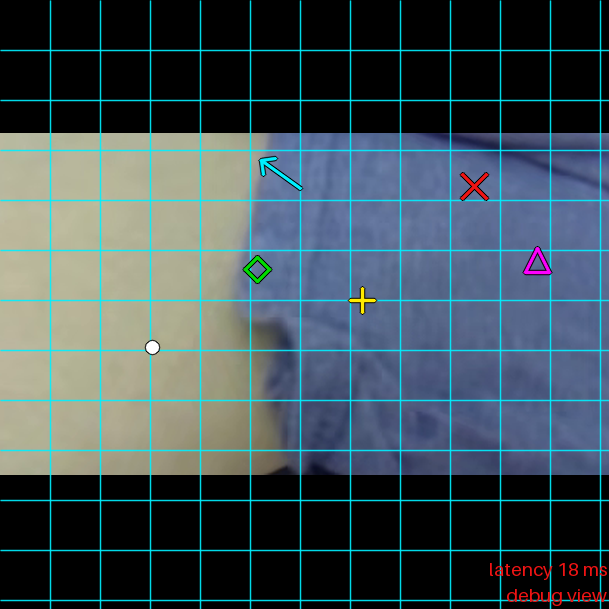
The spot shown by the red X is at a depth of 16.5 centimeters.
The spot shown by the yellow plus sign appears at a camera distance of 14.8 centimeters.
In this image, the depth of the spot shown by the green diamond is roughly 14.9 centimeters.
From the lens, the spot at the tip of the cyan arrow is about 16.1 centimeters away.
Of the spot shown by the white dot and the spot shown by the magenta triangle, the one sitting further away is the spot shown by the magenta triangle.
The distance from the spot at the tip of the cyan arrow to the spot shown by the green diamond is 3.9 centimeters.
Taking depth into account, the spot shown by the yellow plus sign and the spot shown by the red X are 6.0 centimeters apart.
